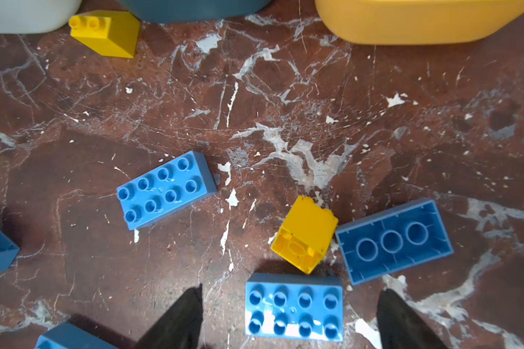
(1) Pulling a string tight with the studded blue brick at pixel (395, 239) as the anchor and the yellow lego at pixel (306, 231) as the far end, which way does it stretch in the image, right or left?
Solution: Left.
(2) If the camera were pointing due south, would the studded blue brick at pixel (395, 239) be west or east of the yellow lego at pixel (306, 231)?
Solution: West.
